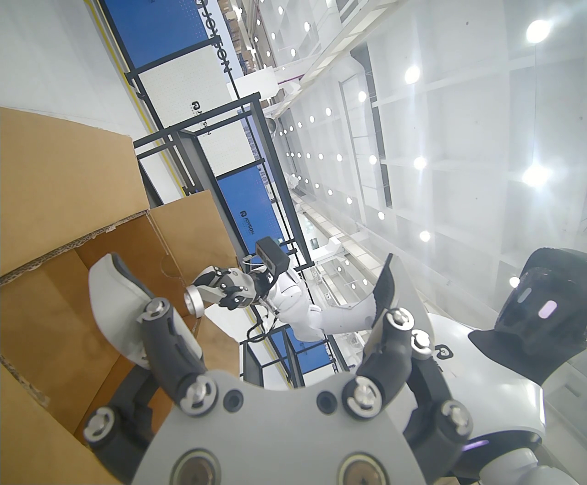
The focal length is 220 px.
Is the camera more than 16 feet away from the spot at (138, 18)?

No

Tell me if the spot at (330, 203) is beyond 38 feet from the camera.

No

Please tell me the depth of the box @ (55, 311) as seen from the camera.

The depth of the box @ (55, 311) is 1.0 feet.

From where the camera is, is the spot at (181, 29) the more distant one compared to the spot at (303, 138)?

No

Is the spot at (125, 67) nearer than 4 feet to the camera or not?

No

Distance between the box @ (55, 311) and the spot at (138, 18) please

Measured point to point, the box @ (55, 311) and the spot at (138, 18) are 11.1 feet apart.

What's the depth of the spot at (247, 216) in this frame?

The spot at (247, 216) is at a depth of 9.8 feet.

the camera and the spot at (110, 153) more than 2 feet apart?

No

